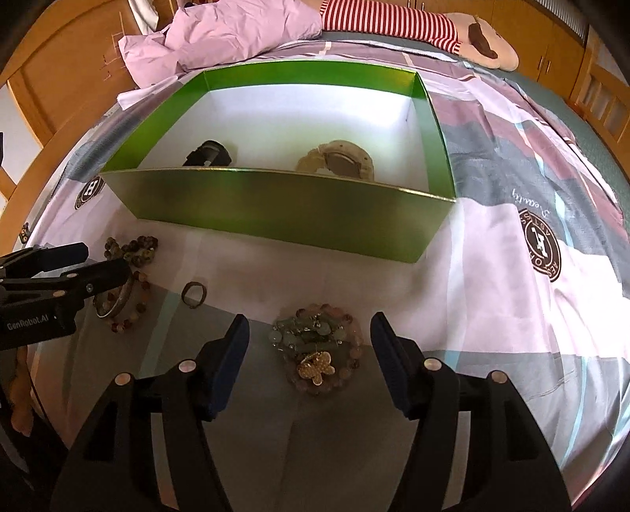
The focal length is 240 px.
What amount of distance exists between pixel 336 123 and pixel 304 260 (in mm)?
182

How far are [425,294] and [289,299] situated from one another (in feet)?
0.313

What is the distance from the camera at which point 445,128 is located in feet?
0.814

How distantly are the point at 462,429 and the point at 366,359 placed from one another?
90 mm

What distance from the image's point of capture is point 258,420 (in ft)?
0.409

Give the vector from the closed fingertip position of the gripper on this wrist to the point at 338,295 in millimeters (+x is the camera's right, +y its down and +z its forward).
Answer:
(17, -11, 32)

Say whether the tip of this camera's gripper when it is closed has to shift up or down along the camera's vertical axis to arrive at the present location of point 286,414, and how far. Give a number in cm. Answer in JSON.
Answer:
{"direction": "down", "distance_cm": 6.0}

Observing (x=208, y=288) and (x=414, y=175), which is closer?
(x=208, y=288)

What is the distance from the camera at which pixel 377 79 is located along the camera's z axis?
21.4 cm

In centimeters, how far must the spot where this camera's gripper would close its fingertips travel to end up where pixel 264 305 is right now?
4.6

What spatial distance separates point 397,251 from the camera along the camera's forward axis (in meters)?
0.158

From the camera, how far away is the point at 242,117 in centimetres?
27.7

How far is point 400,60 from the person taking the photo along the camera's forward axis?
402 millimetres

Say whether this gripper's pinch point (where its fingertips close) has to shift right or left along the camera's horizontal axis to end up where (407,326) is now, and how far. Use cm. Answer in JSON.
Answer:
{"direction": "right", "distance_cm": 6.2}

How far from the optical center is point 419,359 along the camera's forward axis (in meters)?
0.078

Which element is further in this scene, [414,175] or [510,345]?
[414,175]

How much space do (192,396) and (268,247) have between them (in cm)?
13.0

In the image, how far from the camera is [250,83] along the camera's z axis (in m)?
0.248

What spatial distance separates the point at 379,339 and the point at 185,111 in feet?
1.044

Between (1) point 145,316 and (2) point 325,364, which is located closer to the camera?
(2) point 325,364

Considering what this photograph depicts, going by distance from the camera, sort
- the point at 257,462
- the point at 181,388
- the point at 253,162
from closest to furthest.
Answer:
1. the point at 181,388
2. the point at 257,462
3. the point at 253,162

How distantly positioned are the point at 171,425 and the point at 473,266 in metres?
0.206

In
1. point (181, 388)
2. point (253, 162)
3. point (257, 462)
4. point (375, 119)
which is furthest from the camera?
point (375, 119)

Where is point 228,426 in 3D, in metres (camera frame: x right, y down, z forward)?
(-0.053, 0.110, 0.122)

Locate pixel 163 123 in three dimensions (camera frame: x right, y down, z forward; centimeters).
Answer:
(-16.8, -15.2, 20.9)

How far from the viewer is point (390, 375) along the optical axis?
0.083 meters

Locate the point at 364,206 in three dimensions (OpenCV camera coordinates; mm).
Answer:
(29, -27, 127)
